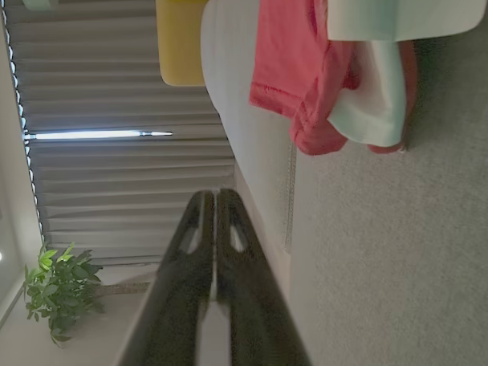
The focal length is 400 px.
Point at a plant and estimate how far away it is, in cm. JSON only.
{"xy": [63, 282], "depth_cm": 339.9}
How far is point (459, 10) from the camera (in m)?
0.130
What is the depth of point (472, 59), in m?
0.151
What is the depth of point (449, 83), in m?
0.164
